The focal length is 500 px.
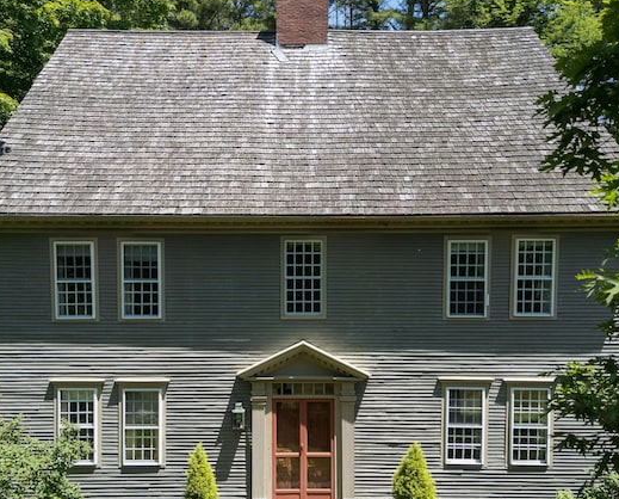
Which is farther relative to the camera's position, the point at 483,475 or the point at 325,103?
the point at 325,103

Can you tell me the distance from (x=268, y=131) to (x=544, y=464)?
932 cm

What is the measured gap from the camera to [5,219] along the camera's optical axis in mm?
9741

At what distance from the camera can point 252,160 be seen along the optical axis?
36.0 ft

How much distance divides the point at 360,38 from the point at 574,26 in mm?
12170

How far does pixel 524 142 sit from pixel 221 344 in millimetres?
7939

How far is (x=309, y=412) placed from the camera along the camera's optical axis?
10373 millimetres

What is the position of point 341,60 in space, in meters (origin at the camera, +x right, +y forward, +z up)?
(0.85, 13.44, 5.00)

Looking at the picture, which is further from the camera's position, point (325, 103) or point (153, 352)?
point (325, 103)

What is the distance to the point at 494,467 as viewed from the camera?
1023 cm

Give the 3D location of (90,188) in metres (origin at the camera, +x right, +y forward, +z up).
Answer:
(-4.55, 10.26, 1.27)

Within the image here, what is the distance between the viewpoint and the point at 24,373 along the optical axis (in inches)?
395

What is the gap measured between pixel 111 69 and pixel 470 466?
1272 cm

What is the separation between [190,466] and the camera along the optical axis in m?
9.42

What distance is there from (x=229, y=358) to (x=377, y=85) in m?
7.70

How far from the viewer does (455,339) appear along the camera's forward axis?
33.7 feet

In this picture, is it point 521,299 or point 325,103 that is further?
point 325,103

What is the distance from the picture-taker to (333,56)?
44.3 feet

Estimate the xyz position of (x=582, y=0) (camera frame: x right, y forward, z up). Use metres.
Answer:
(11.52, 21.72, 10.47)

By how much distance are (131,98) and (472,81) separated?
8538mm

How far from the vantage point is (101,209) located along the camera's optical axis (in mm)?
9887
